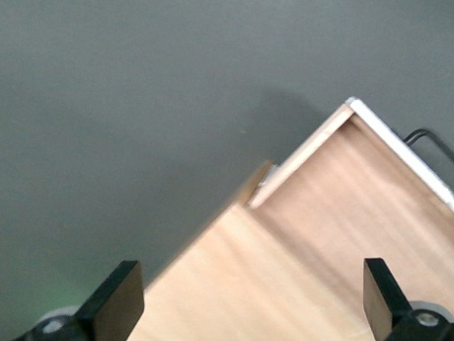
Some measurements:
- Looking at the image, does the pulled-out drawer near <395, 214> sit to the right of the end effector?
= Yep.
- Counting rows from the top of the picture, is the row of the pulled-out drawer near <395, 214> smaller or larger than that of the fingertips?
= Smaller.
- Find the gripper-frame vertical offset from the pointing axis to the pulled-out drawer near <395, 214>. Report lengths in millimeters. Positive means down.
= 54
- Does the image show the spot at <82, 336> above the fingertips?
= Nope.
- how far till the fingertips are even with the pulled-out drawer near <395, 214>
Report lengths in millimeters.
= 291
